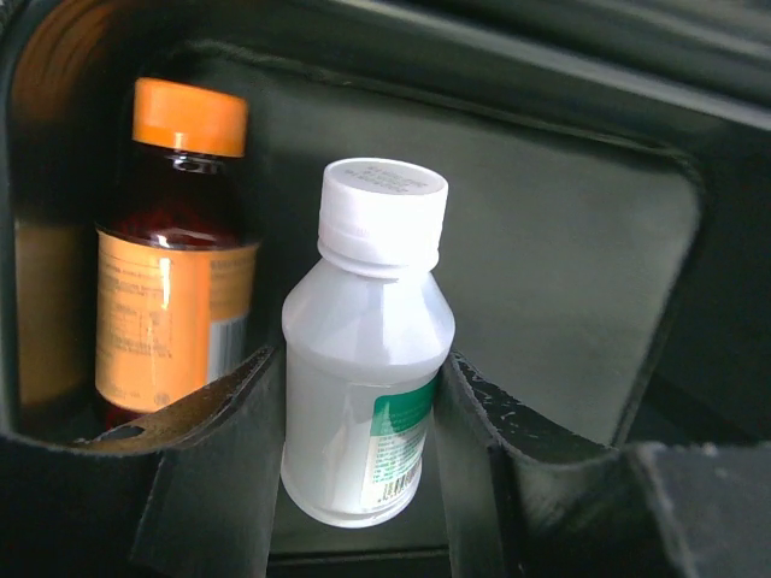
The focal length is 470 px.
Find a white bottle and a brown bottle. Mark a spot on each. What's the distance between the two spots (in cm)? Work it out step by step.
White bottle: pixel (368, 361), depth ≈ 10.9 cm
Brown bottle: pixel (169, 277), depth ≈ 12.1 cm
Gap across the image ≈ 5.5 cm
Depth gap = 12.1 - 10.9 = 1.2 cm
Straight-line distance = √(gap across the image² + depth gap²) = √(5.5² + 1.2²) = 5.6 cm
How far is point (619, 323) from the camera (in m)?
0.222
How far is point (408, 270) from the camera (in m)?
0.107
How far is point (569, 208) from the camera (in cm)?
19.4
